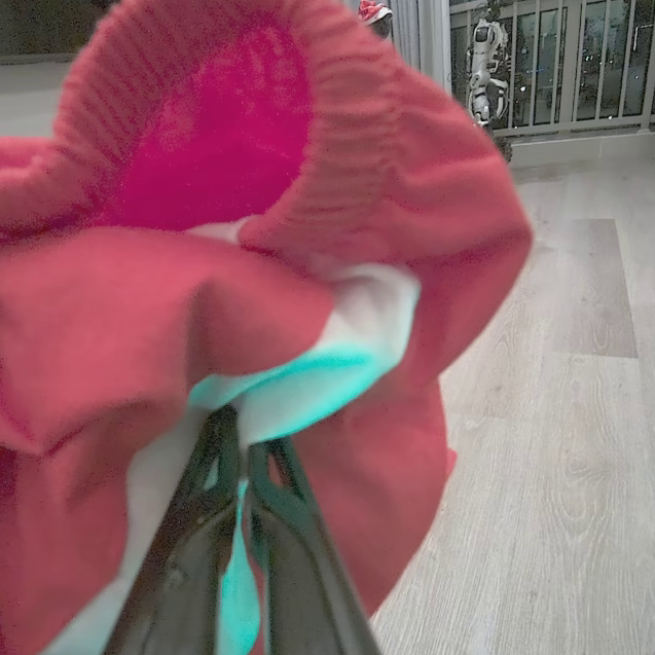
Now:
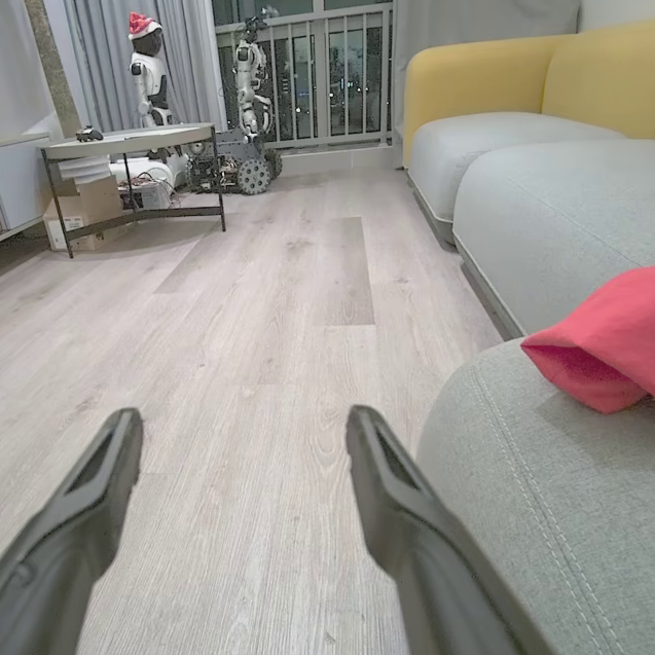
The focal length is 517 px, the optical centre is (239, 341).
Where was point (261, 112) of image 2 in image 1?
[495, 97]
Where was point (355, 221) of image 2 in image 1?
[606, 224]
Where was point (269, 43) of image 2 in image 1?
[512, 20]
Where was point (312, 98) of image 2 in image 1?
[557, 78]
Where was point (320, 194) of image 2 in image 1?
[559, 189]
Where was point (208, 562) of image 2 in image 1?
[423, 620]
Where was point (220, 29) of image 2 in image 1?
[456, 8]
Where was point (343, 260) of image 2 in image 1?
[592, 274]
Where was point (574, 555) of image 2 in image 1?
out of view
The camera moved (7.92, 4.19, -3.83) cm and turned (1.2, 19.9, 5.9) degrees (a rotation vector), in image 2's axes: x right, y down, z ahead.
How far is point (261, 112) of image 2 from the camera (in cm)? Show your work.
Match in image 1: (495, 97)
Lens distortion: small
With the camera's turn undone = (495, 97) rotated by (-1.2, -19.9, -5.9) degrees = (274, 118)
Disparity in x = 274 − 261 = 13 px
Pixels from centre = 274 − 239 = 35 px
Depth = (focal length × move right − pixels from centre × move ahead) ÷ disparity = (517 × 7.92 − 35 × (-3.83)) ÷ 13 = (4094.64 − (-134.05)) ÷ 13 = 4228.69 ÷ 13 = 325.3 cm
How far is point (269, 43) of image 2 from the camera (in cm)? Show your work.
Match in image 1: (512, 20)
Lens distortion: too large to triangulate
Estimated depth ≈ 359.0 cm
